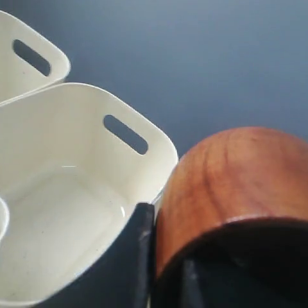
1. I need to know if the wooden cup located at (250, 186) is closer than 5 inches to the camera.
yes
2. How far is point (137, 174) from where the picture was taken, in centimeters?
43.8 centimeters
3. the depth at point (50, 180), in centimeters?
46.0 centimeters
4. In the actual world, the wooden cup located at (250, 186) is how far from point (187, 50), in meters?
0.654 meters
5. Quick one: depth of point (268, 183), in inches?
3.2 inches
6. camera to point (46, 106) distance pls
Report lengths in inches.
15.3 inches
